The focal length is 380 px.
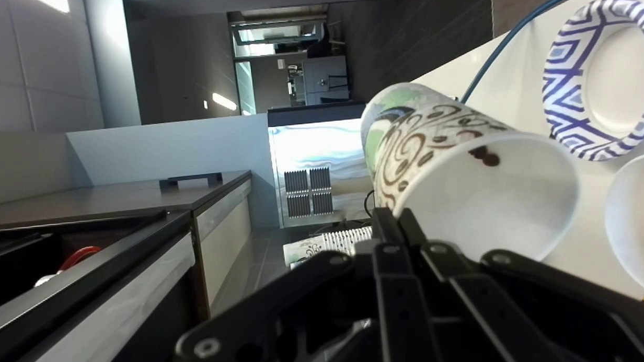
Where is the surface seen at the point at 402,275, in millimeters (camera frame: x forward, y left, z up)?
(106, -22, -26)

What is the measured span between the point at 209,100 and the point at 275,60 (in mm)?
1761

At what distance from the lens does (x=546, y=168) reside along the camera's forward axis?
176 mm

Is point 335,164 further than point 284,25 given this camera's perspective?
No

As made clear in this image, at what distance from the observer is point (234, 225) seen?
182.6 centimetres

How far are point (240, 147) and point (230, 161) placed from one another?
4.04 inches

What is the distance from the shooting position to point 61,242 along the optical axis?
3.170 ft

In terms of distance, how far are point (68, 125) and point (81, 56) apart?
24.41 inches

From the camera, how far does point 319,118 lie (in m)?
1.82

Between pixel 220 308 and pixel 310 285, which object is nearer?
pixel 310 285

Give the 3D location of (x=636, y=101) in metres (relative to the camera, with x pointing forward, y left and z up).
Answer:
(0.367, -0.303, 0.076)

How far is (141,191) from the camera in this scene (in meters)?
1.51

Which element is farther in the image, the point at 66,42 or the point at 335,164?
the point at 66,42

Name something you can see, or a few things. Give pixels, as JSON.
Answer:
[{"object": "held cup", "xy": [449, 171]}]

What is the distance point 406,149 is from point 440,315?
0.268ft

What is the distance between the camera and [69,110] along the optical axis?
281.8 cm

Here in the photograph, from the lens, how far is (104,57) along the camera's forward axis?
319.9cm

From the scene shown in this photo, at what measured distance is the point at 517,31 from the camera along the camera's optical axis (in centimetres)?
53.1
